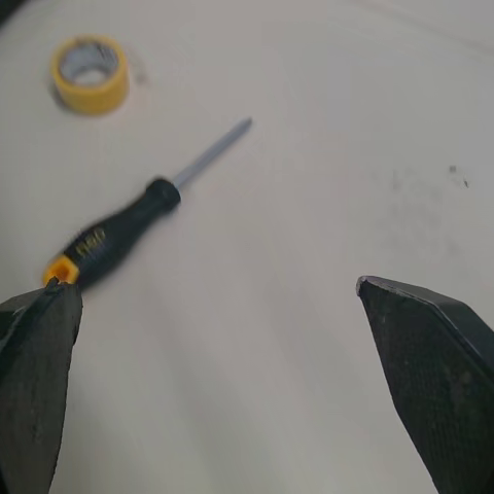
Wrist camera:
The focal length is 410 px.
Input: width of the yellow tape roll at pixel (84,57)? I need it in centimeters.
Output: Around 4.2 cm across.
Input: Which one's nearer, the black screwdriver at pixel (103,246) or the yellow tape roll at pixel (84,57)?
Output: The black screwdriver, by the look of it.
Input: Between the yellow tape roll at pixel (84,57) and the black screwdriver at pixel (103,246), how far is it? I need it in centimeters.
Output: Close to 12.7 cm.
